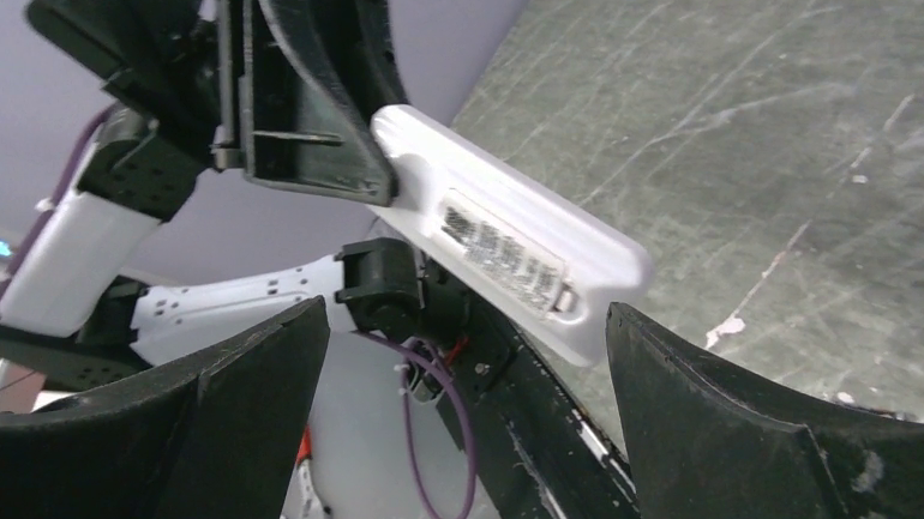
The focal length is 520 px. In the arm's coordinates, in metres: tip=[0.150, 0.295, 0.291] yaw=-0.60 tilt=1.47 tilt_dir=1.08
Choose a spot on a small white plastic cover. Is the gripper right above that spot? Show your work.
Small white plastic cover: at (537, 254)
Spot straight below the gripper: (567, 349)
Gap right in the image ≈ 0.006 m (measured in the arm's xy plane; from this camera angle, the point appears left of the landing spot)
Gap up in the image ≈ 0.026 m
Image right, in the arm's axes = (cos(yaw), sin(yaw)) = (cos(-0.60), sin(-0.60)) = (0.825, -0.565)
Image up, in the arm's axes = (-sin(yaw), cos(yaw)) = (0.565, 0.825)
Move = gap right × image right + gap up × image up = 0.006 × (0.825, -0.565) + 0.026 × (0.565, 0.825) = (0.020, 0.018) m
Target = tip + move = (0.150, 0.295) + (0.020, 0.018) = (0.170, 0.313) m
Distance to move = √(0.020² + 0.018²) = 0.027 m
Lined up (within 0.02 m)? 0.027 ≥ 0.02, so no
